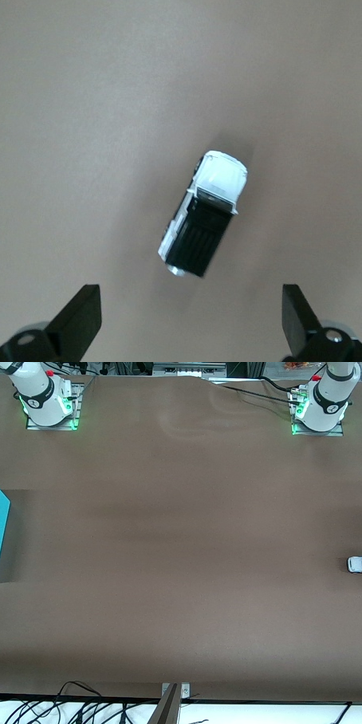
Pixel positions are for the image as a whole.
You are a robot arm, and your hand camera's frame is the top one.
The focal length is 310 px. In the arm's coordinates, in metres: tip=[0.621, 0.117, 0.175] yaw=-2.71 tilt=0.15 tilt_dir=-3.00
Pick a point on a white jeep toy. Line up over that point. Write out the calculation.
White jeep toy: pixel (202, 216)
Where the gripper would land: (181, 220)
Offset right in the image ~ 0.020 m
Offset up in the image ~ 0.004 m
Image right, in the arm's axes = (cos(yaw), sin(yaw)) = (cos(-2.71), sin(-2.71)) = (-0.908, -0.418)
Image up, in the arm's axes = (-sin(yaw), cos(yaw)) = (0.418, -0.908)
Move = offset right * image right + offset up * image up = 0.020 * (-0.908, -0.418) + 0.004 * (0.418, -0.908) = (-0.016, -0.012) m
Goal = tip + move = (0.621, 0.117) + (-0.016, -0.012) = (0.605, 0.105) m
Length of the move = sqrt((-0.016)**2 + (-0.012)**2) = 0.02000 m
Lined up to begin with (within 0.02 m)? 0.02000 >= 0.02, so no
